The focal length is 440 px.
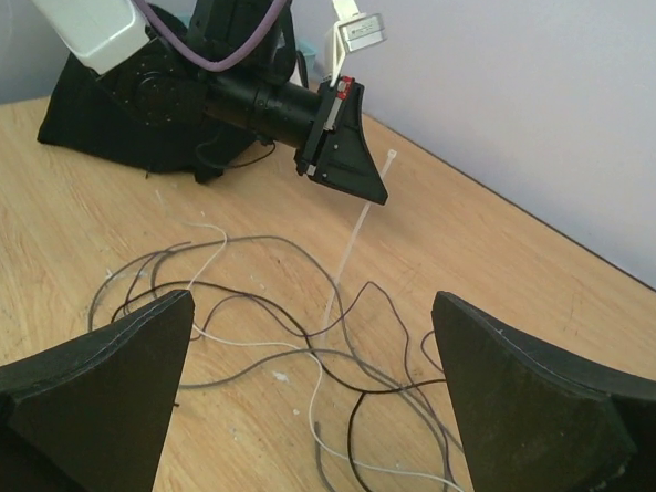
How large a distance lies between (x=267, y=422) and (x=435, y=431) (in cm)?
14.6

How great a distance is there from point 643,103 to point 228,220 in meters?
0.53

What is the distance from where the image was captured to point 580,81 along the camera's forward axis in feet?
1.86

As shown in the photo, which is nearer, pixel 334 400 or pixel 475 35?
pixel 334 400

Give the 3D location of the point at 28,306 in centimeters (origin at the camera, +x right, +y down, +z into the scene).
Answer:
(-27.7, 5.6, 39.5)

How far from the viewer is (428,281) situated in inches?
20.06

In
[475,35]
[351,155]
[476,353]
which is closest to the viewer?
[476,353]

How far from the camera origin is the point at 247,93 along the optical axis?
38.5 centimetres

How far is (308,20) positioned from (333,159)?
1.857 ft

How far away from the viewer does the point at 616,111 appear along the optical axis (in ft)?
1.81

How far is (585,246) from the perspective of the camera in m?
0.64

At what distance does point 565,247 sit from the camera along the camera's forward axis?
600mm

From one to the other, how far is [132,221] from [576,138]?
1.931 feet

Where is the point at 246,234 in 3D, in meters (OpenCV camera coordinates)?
(-0.097, -0.013, 0.514)

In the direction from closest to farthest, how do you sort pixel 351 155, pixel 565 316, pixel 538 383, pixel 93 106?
pixel 538 383 → pixel 351 155 → pixel 565 316 → pixel 93 106

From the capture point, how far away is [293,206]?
0.57m

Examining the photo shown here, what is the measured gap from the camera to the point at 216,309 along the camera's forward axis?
1.411 ft

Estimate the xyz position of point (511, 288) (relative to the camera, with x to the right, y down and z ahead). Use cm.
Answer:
(22.1, 5.1, 52.3)

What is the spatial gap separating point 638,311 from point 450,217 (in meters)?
0.26

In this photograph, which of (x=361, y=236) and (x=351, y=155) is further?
(x=361, y=236)

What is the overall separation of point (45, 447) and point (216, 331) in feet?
1.16

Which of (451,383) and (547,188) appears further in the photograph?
(547,188)

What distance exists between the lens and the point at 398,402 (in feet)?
1.28
